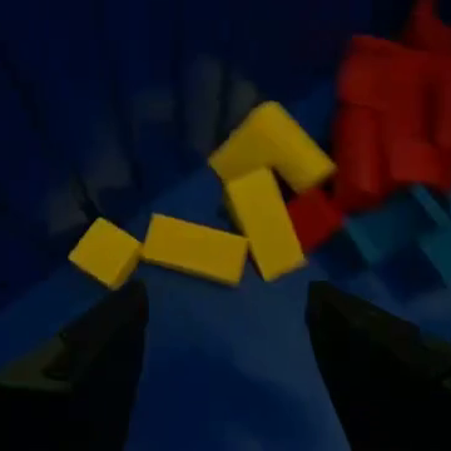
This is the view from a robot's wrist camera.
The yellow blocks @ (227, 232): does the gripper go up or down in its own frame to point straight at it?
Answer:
down
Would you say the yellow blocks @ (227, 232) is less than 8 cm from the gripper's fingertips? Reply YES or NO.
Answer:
NO
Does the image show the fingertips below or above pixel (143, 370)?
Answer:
above
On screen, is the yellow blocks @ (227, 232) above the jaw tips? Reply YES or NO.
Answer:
YES
